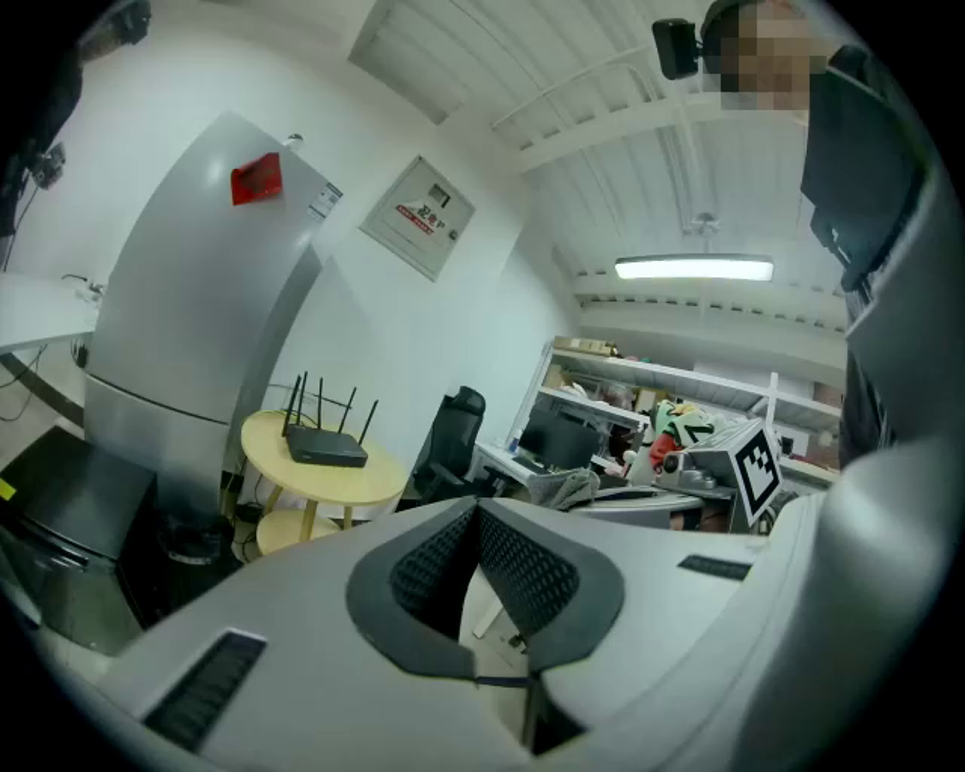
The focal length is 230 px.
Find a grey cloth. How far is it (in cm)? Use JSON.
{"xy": [567, 489], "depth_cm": 16.6}
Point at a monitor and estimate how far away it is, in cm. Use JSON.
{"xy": [558, 441], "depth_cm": 181.8}
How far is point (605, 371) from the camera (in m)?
2.301
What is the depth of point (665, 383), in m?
1.909
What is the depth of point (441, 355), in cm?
135.8
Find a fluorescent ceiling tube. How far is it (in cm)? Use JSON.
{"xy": [661, 266], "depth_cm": 134.8}
